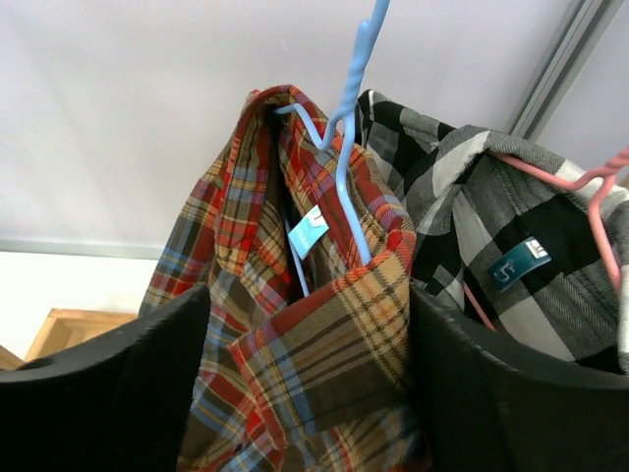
Judging by eye, point (23, 95) is 0.484m from the camera.
In the depth comparison of point (417, 413) and point (396, 46), the closer one is point (417, 413).
Along the camera's viewing axis, point (112, 115) is 0.503m out.
Going straight from point (417, 413) to point (396, 46) covers 0.415m.
